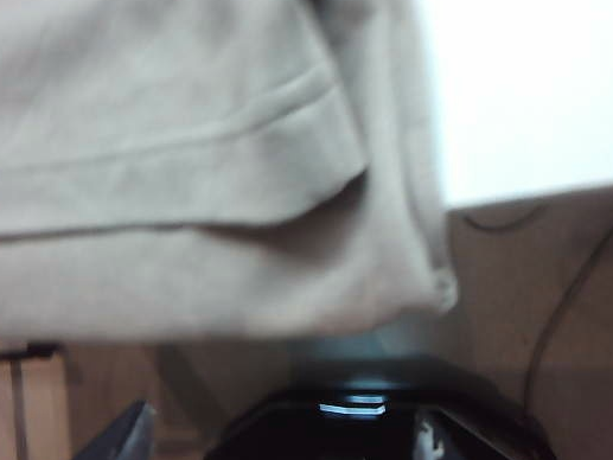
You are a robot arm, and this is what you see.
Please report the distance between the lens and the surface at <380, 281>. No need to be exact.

122 mm

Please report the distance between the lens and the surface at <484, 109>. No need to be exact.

124 mm

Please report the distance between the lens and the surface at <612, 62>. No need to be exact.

112 mm

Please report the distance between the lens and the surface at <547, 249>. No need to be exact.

789 mm

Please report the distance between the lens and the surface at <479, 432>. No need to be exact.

773 mm

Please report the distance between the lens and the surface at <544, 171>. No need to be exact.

118 mm

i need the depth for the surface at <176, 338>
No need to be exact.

161 mm

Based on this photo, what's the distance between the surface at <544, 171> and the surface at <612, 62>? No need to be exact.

27 mm

